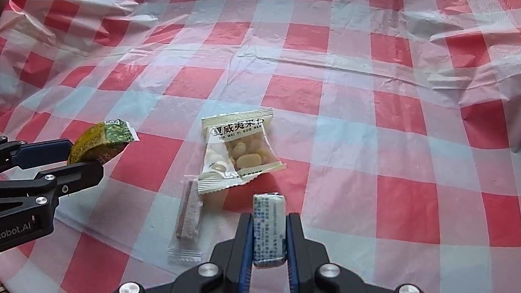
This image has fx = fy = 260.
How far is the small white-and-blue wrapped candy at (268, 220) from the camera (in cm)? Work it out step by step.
Real size ~ 3.4 cm
Endpoints: (268, 193), (268, 268)
Size in the image = 268 - 193 = 75 px
Depth = focal length * real size / size in the image = 260 * 3.4 / 75 = 11.8 cm
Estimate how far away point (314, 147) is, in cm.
21.9
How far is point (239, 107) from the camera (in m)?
0.250
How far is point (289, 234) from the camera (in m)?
0.106
